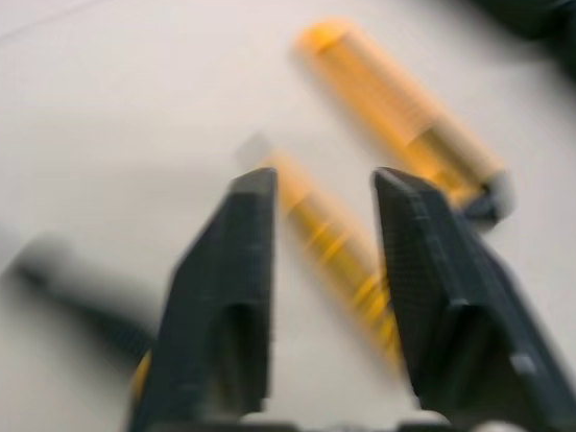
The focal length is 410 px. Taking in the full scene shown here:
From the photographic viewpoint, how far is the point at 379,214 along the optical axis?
0.095 metres

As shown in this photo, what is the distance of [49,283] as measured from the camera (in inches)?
6.98

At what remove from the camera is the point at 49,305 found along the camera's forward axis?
0.567ft

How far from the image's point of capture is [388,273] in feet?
0.278

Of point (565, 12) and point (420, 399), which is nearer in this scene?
point (420, 399)

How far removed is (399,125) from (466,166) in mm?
43

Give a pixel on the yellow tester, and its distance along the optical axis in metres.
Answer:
[330,232], 0.183 metres

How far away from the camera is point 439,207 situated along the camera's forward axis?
7.1 centimetres

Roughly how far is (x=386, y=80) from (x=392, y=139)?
0.143 feet

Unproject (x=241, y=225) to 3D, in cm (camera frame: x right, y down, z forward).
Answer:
(-0.8, 0.2, 7.2)

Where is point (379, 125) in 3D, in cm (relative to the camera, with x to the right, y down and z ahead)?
(4.9, -4.9, 21.9)

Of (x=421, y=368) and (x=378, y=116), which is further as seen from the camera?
(x=378, y=116)

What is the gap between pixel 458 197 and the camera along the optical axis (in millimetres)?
187

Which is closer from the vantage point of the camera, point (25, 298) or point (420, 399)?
point (420, 399)

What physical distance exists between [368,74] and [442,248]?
0.199m

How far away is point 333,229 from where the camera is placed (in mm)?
184

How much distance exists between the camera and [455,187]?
0.191 meters

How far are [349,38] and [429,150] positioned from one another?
0.338 feet
